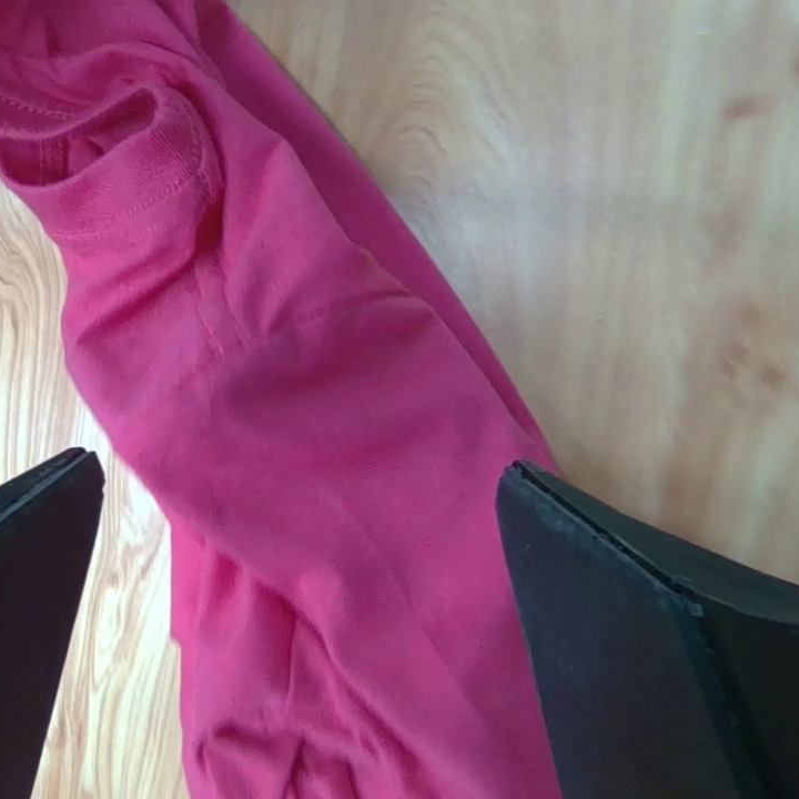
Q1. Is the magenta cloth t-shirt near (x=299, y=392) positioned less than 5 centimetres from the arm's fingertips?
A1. no

